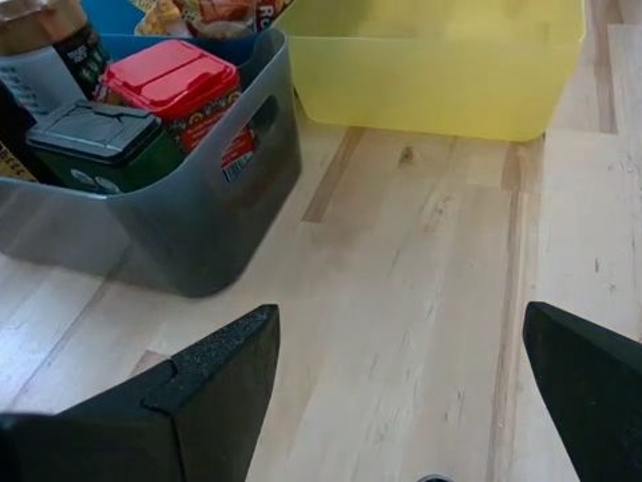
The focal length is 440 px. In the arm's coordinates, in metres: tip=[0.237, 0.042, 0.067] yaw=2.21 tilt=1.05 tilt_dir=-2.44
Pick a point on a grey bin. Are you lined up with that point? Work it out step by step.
Grey bin: pixel (167, 236)
Where the gripper would land, going straight down: (412, 427)
Error right in the picture ≈ -0.098 m
Error up in the picture ≈ 0.066 m
Picture right, in the arm's axes = (cos(yaw), sin(yaw)) = (cos(2.21), sin(2.21)) = (-0.597, 0.803)
Picture up, in the arm's axes = (-sin(yaw), cos(yaw)) = (-0.803, -0.597)
Move = error right × picture right + error up × picture up = -0.098 × (-0.597, 0.803) + 0.066 × (-0.803, -0.597) = (0.006, -0.118) m
New position = tip + move = (0.237, 0.042) + (0.006, -0.118) = (0.243, -0.076) m
Distance to move = √(0.006² + (-0.118)²) = 0.118 m
Lined up (within 0.02 m)? 0.118 ≥ 0.02, so no
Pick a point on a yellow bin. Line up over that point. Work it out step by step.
Yellow bin: pixel (454, 67)
Where the gripper would land, going straight down: (412, 427)
Error right in the picture ≈ 0.036 m
Error up in the picture ≈ 0.178 m
Picture right, in the arm's axes = (cos(yaw), sin(yaw)) = (cos(2.21), sin(2.21)) = (-0.597, 0.803)
Picture up, in the arm's axes = (-sin(yaw), cos(yaw)) = (-0.803, -0.597)
Move = error right × picture right + error up × picture up = 0.036 × (-0.597, 0.803) + 0.178 × (-0.803, -0.597) = (-0.164, -0.077) m
New position = tip + move = (0.237, 0.042) + (-0.164, -0.077) = (0.073, -0.035) m
Distance to move = √((-0.164)² + (-0.077)²) = 0.181 m
Already lined up (within 0.02 m)? 0.181 ≥ 0.02, so no
